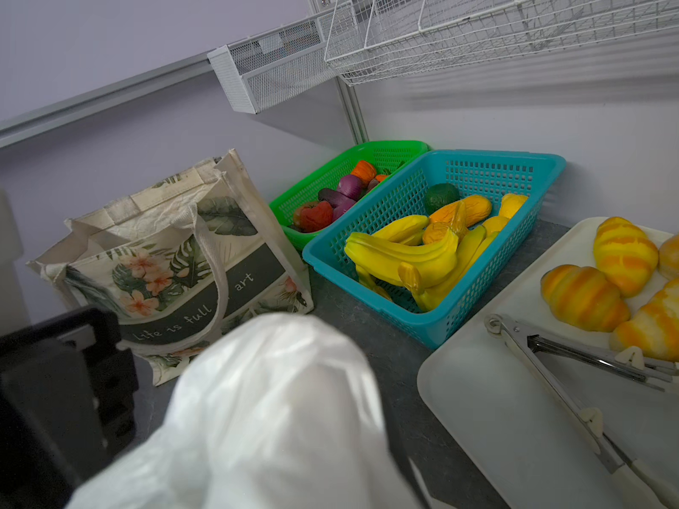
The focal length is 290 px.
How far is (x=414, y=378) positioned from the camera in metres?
0.35

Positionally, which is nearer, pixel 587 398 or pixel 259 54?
pixel 587 398

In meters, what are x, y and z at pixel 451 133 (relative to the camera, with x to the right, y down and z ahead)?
(0.234, -0.234, 0.563)

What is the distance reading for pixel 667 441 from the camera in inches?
8.48

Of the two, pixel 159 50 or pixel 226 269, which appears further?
pixel 159 50

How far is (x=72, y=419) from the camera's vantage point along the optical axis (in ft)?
0.37

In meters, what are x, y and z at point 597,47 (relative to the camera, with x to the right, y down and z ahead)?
(0.324, -0.243, 0.318)

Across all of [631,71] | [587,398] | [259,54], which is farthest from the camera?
[259,54]

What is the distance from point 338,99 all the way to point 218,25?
29.7 cm

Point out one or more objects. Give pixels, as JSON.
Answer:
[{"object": "plastic bag", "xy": [265, 406]}]

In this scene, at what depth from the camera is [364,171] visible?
2.444ft

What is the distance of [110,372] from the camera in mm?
157

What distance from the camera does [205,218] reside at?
38.4cm

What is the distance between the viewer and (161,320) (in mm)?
421

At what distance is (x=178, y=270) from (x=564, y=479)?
459mm

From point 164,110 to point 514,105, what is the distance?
643 mm

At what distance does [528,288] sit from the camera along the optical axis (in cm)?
36.5

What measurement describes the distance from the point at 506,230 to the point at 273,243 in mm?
328
